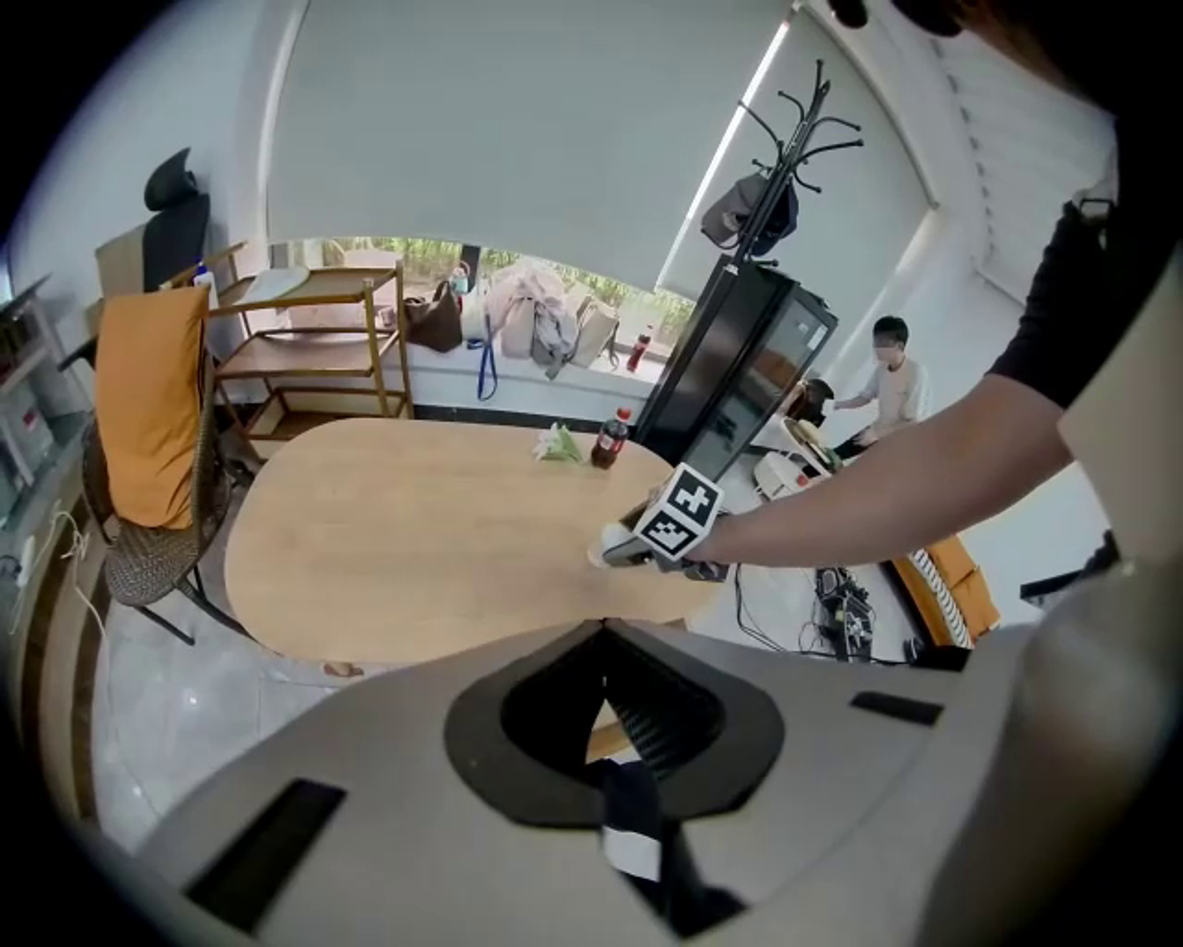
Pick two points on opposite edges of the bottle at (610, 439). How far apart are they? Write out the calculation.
Real size ≈ 15.3 cm
Edges: (597, 467), (626, 409)
Size in the image = √((626 - 597)² + (467 - 409)²) = 65 px
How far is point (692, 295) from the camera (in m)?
1.209
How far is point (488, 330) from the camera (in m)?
1.002
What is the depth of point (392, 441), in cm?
51.6
